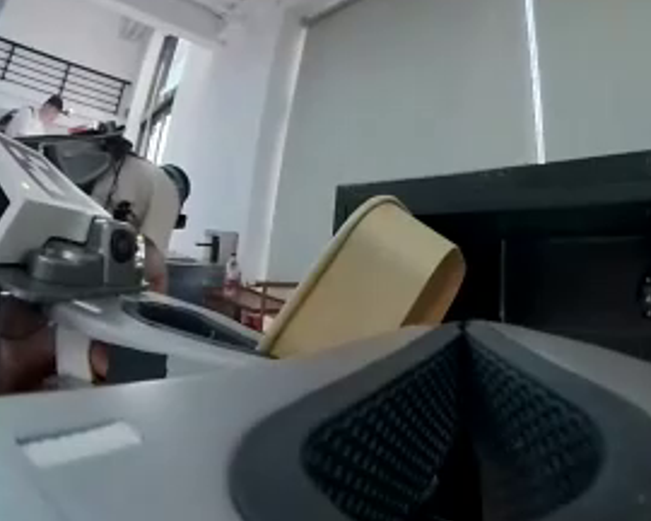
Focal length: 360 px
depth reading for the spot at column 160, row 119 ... 5.82 metres
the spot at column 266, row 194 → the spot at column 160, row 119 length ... 4.40 metres
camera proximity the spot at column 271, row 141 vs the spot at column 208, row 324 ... The spot at column 208, row 324
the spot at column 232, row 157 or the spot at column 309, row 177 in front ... The spot at column 309, row 177
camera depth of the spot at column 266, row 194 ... 2.51 metres
